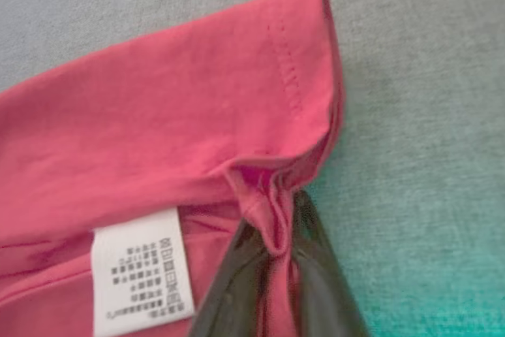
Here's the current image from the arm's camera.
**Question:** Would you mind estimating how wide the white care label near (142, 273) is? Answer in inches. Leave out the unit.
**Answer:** 1.1

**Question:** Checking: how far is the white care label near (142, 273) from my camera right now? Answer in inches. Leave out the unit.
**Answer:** 3.5

